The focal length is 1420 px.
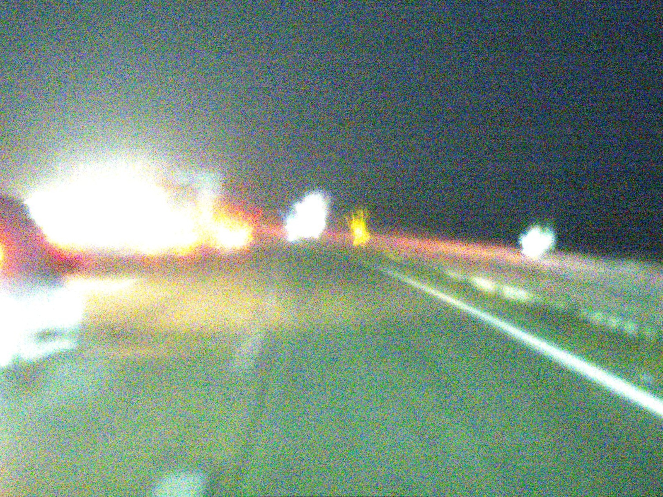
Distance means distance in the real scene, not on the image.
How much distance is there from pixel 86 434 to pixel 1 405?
2.15 ft

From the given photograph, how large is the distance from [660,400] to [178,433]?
15.1 ft

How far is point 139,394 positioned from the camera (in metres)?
12.5

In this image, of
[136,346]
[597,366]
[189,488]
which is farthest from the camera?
[136,346]

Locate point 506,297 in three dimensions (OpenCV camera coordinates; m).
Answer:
(3.53, 0.98, 28.66)

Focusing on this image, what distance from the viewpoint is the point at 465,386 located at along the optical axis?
1316 cm

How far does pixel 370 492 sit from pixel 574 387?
19.3ft

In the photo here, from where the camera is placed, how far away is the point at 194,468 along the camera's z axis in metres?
9.01

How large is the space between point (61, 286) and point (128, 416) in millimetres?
2639

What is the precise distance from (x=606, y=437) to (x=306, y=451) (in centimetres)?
223

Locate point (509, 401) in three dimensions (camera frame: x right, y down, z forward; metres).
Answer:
(1.53, 1.31, 12.20)

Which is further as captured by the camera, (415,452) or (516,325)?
(516,325)

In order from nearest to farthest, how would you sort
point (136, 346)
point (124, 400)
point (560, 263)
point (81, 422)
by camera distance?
1. point (81, 422)
2. point (124, 400)
3. point (136, 346)
4. point (560, 263)

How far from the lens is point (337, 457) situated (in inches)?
359

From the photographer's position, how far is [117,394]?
12.3 meters

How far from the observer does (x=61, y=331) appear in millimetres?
13215

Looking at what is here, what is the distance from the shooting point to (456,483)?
27.2ft

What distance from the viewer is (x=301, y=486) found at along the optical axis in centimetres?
811

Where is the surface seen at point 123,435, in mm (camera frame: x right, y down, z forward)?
(-1469, 1313, 10050)

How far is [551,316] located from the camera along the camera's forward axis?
2153cm

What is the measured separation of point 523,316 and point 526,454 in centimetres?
1446

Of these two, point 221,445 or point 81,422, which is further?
point 81,422

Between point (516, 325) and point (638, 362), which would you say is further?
point (516, 325)
